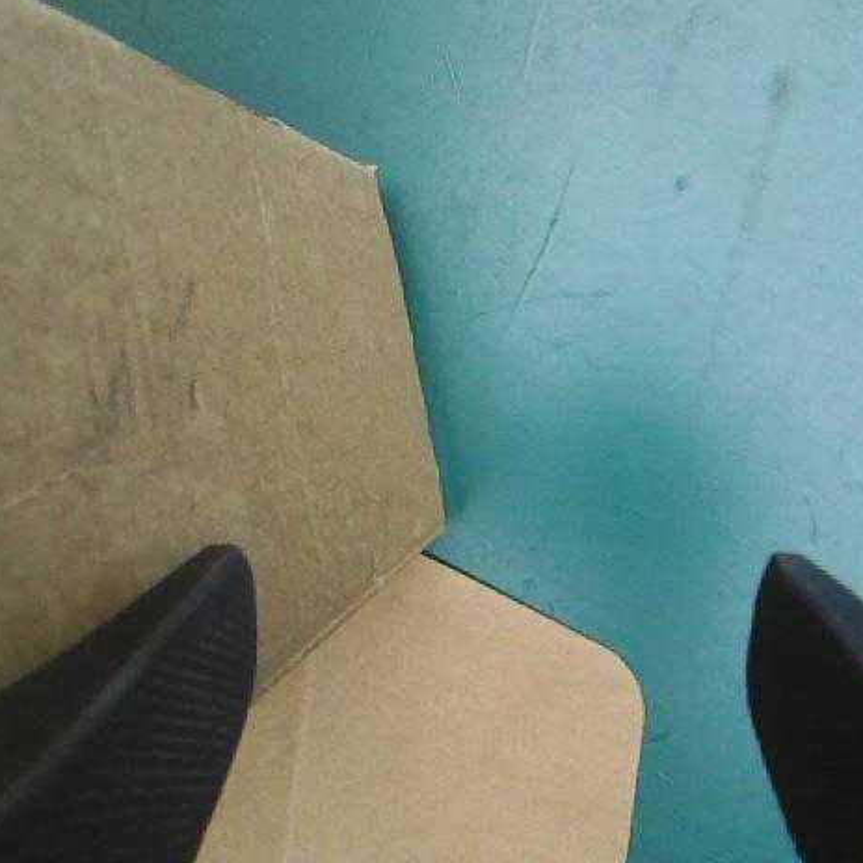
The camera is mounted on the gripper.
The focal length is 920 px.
lateral correction for the teal-green cover at (737, 250):
Right 7 cm.
the teal-green cover at (737, 250) along-axis offset from the fingertips:
15 cm.
TCP vertical move in camera frame for the teal-green cover at (737, 250):
Up.
